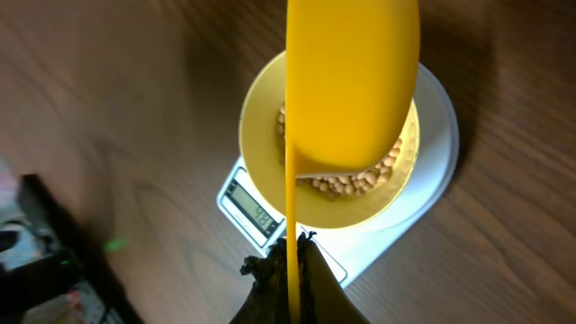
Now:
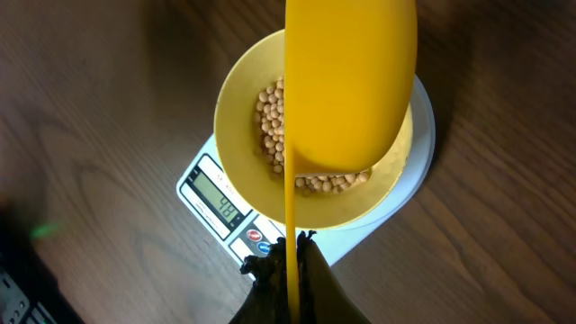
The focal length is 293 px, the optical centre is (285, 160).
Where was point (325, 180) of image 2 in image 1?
[347, 183]
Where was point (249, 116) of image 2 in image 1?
[273, 128]
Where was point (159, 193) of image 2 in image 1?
[204, 207]
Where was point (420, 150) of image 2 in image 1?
[442, 146]
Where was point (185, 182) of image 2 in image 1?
[225, 194]
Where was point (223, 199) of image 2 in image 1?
[258, 208]
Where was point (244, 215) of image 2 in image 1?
[278, 223]
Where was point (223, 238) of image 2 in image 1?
[261, 245]
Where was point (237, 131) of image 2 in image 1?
[261, 143]
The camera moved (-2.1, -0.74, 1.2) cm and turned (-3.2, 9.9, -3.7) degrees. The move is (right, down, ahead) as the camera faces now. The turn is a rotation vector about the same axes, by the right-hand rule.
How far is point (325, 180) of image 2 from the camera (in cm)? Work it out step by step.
Match in image 1: (347, 183)
Lens distortion: small
Corrected for the turn = (347, 183) rotated by (3.2, -9.9, 3.7) degrees = (294, 168)
Shift in x = 294 − 325 = -31 px
Pixels from centre = 294 − 285 = 9 px
Depth = (focal length × move right − pixels from centre × move ahead) ÷ shift = (293 × (-2.1) − 9 × 1.2) ÷ (-31) = (-615.3 − 10.8) ÷ (-31) = -626.1 ÷ (-31) = 20.2 cm
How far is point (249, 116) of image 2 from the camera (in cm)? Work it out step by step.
Match in image 1: (273, 128)
Lens distortion: small
Corrected for the turn = (273, 128) rotated by (3.2, -9.9, 3.7) degrees = (224, 108)
Shift in x = 224 − 249 = -25 px
Pixels from centre = 224 − 285 = -61 px
Depth = (focal length × move right − pixels from centre × move ahead) ÷ shift = (293 × (-2.1) − (-61) × 1.2) ÷ (-25) = (-615.3 − (-73.2)) ÷ (-25) = -542.1 ÷ (-25) = 21.7 cm
